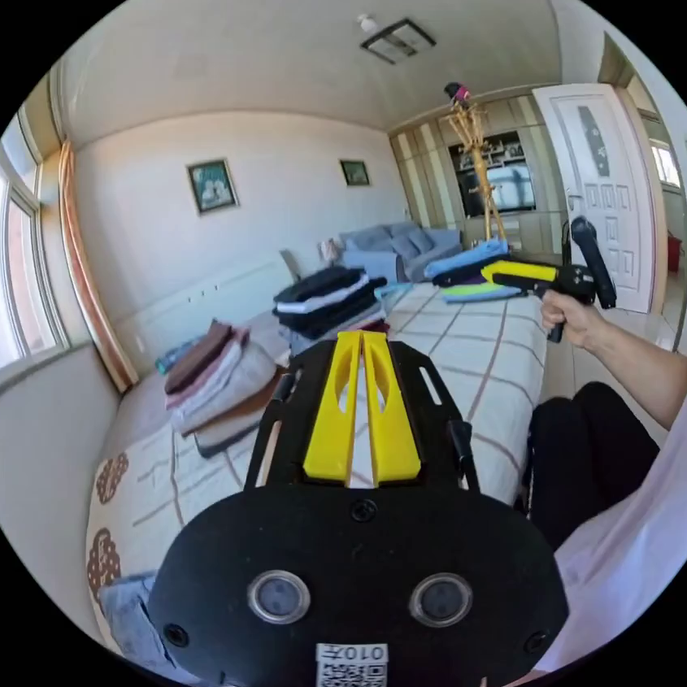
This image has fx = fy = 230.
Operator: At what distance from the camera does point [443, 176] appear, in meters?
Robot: roughly 3.296 meters
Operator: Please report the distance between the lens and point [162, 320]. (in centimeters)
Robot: roughly 183.5 centimeters
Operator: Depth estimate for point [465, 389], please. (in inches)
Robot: roughly 21.1 inches
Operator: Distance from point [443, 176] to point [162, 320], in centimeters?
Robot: roughly 487.1 centimeters
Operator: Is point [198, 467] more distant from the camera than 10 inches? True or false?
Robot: true
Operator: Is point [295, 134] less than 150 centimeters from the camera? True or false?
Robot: false
